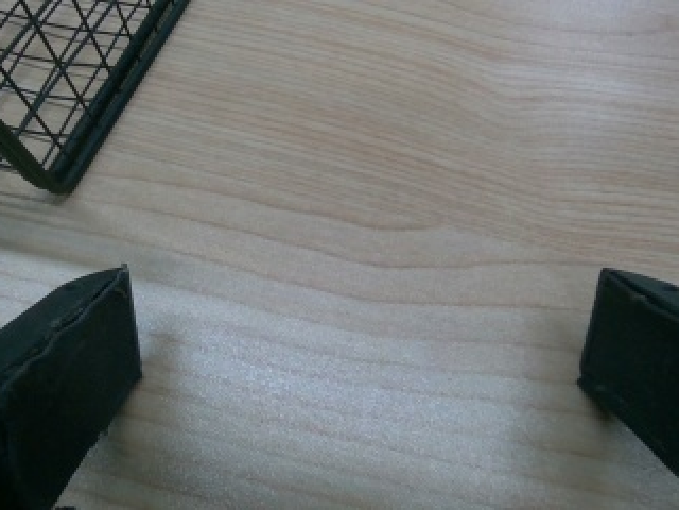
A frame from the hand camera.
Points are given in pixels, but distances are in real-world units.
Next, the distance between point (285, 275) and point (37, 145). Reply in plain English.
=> My estimate is 78 millimeters.
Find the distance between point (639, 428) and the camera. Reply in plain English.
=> Somewhere near 75 millimeters.
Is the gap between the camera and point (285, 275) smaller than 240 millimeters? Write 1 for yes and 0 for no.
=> 1
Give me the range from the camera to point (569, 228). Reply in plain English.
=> Roughly 113 millimeters from the viewpoint.
